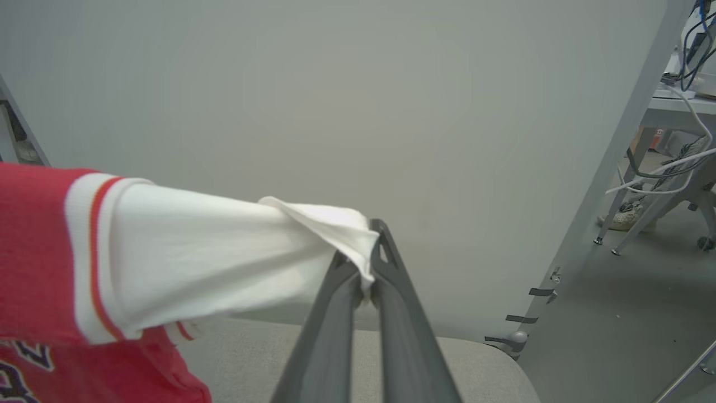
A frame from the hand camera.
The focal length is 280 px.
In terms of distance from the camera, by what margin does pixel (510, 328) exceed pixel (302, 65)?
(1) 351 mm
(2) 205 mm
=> (2)
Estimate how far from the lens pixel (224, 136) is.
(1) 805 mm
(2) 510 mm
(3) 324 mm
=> (2)
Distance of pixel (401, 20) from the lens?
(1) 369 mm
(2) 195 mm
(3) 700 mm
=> (1)
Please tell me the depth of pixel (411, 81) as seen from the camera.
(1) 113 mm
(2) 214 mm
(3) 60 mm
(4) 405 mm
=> (4)
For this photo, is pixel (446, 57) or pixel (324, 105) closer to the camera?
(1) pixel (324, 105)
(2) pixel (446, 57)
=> (2)
